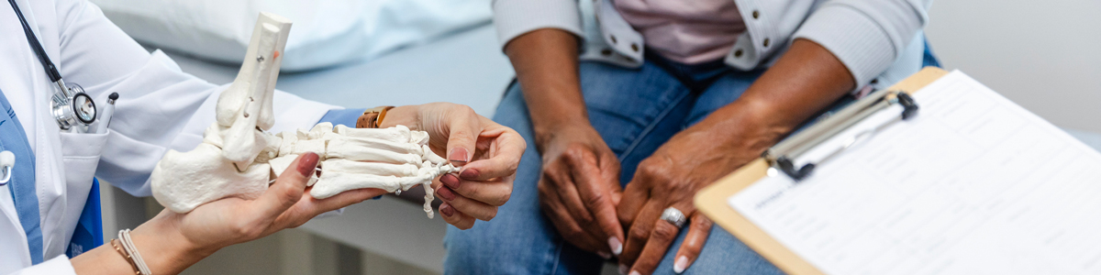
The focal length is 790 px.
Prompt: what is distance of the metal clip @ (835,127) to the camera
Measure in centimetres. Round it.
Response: It's 54 cm away.

